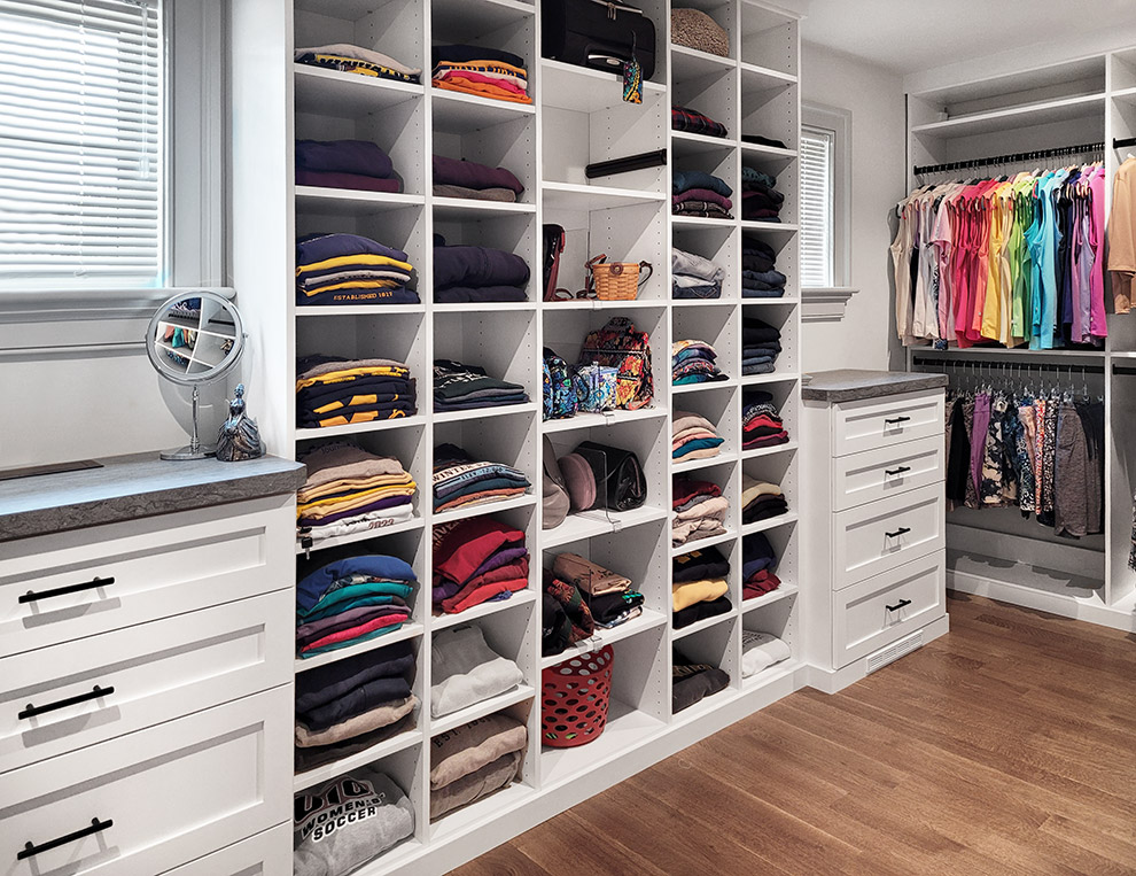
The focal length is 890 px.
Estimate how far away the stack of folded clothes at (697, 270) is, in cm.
291.4
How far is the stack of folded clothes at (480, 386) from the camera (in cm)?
233.6
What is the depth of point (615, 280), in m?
2.660
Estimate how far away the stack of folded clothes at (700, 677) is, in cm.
301.4
